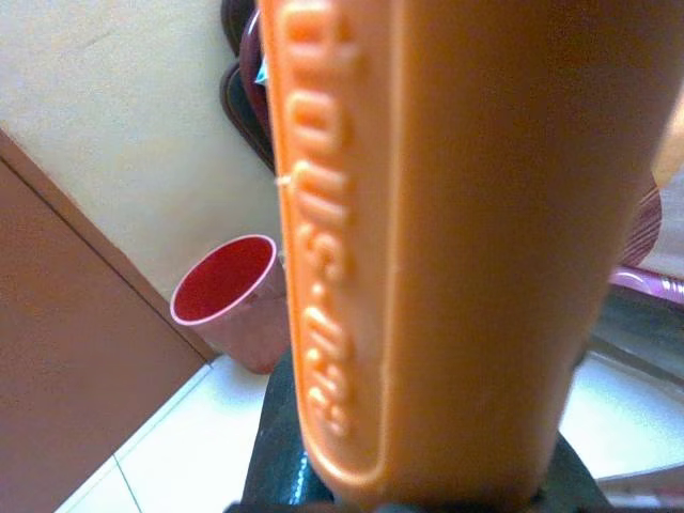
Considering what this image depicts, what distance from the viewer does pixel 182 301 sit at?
107.0 centimetres

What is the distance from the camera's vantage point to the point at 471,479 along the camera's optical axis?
64 millimetres

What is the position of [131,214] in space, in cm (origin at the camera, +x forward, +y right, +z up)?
(100.4, -49.6, 10.1)

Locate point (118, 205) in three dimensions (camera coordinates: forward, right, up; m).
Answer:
(0.979, -0.516, 0.118)

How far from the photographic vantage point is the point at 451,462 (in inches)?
2.45

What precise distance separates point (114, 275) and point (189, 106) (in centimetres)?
43.6

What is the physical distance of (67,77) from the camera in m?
0.855

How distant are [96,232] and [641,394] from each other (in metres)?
1.159

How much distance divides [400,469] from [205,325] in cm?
97.0

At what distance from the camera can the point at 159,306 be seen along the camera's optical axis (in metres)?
1.113

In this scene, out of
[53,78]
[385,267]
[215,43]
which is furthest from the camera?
[215,43]

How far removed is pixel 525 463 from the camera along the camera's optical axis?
0.064 meters

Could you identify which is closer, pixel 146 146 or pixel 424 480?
pixel 424 480

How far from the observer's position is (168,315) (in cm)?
113.8

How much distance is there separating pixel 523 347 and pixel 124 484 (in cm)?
128.6

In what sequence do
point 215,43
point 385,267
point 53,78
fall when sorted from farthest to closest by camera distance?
1. point 215,43
2. point 53,78
3. point 385,267

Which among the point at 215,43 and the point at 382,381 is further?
the point at 215,43

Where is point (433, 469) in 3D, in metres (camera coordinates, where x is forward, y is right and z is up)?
(0.063, 0.013, -0.031)

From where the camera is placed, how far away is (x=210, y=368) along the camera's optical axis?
1245 millimetres

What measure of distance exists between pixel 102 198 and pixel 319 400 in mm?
1047

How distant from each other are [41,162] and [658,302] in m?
1.117

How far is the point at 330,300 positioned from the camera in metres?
0.060

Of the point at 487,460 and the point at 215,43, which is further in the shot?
the point at 215,43
